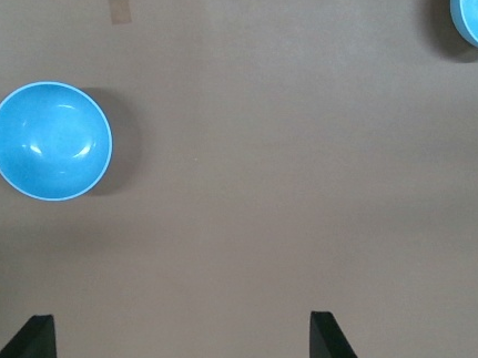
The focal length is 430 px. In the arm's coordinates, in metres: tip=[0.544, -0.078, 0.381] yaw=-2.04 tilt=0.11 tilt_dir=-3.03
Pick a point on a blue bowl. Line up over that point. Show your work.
Blue bowl: at (49, 131)
Going straight down, the gripper lands at: (184, 152)
Error right in the image ≈ -0.163 m
Error up in the image ≈ 0.034 m
Image right, in the arm's axes = (cos(yaw), sin(yaw)) = (cos(-2.04), sin(-2.04)) = (-0.452, -0.892)
Image up, in the arm's axes = (-sin(yaw), cos(yaw)) = (0.892, -0.452)
Move = error right × image right + error up × image up = -0.163 × (-0.452, -0.892) + 0.034 × (0.892, -0.452) = (0.104, 0.130) m
New position = tip + move = (0.544, -0.078) + (0.104, 0.130) = (0.648, 0.052) m
Length of the move = √(0.104² + 0.130²) = 0.166 m
Lined up to begin with (within 0.02 m)? 0.166 ≥ 0.02, so no
